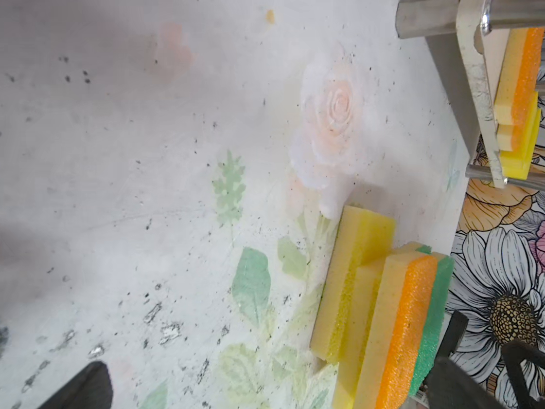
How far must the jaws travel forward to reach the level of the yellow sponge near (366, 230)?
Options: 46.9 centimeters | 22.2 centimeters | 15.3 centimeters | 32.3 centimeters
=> 15.3 centimeters
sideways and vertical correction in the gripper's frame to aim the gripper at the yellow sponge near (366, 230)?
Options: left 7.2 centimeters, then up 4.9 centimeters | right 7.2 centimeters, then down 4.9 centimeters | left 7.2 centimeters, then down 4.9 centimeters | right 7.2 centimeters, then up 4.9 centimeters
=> right 7.2 centimeters, then down 4.9 centimeters
